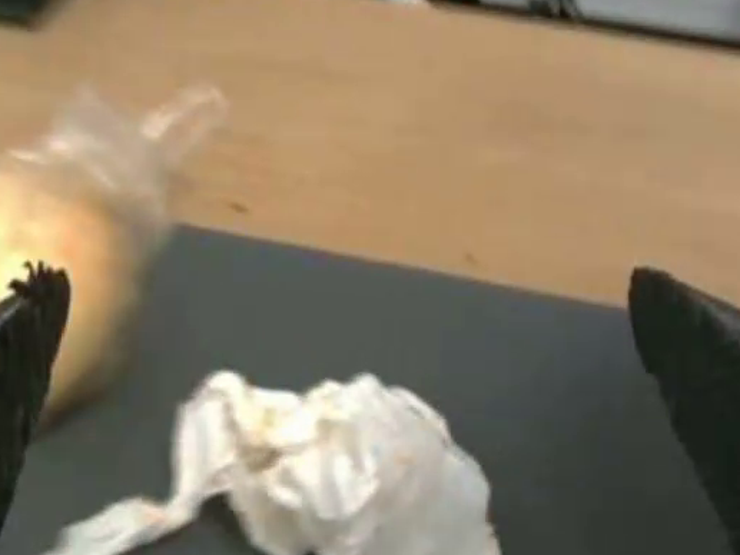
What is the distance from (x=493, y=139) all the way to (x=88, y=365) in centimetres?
24.7

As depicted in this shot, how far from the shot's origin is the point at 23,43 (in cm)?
40.8

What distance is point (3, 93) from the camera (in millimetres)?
365

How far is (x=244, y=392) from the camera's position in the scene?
0.703 feet

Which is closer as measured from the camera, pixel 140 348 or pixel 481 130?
pixel 140 348

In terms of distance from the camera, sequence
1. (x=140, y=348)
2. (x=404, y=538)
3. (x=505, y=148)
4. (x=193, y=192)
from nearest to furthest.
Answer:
(x=404, y=538) < (x=140, y=348) < (x=193, y=192) < (x=505, y=148)

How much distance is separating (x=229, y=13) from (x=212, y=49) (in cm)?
4.4

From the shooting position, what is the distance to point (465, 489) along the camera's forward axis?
22.1 centimetres

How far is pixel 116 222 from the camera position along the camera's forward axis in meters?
0.228

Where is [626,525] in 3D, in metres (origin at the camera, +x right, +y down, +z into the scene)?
(0.082, 0.060, 0.232)

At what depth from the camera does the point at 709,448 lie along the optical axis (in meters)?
0.109

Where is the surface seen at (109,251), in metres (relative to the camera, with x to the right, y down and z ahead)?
(-0.087, -0.007, 0.223)

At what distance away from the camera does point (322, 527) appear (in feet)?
0.622

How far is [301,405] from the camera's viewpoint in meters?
0.213

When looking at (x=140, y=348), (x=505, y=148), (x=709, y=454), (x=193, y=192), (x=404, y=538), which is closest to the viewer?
(x=709, y=454)

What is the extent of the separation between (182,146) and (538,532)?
8.01 inches

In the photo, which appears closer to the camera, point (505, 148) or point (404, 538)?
point (404, 538)

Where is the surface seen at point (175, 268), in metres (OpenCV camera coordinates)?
(-0.080, -0.003, 0.278)

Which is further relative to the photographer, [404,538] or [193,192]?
[193,192]

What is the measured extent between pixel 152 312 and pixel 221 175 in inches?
3.41

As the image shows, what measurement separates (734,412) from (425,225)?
0.229 m

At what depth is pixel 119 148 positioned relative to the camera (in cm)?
24.1

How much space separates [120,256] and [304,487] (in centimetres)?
9.1
